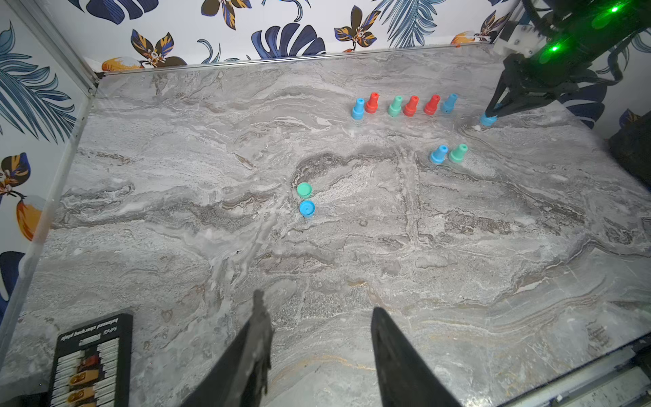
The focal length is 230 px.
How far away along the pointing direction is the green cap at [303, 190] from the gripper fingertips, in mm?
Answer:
296 mm
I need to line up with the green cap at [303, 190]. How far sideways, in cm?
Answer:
left: 2.9 cm
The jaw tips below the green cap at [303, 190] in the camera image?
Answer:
yes
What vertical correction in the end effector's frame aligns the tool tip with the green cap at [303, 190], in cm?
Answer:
down: 9.0 cm
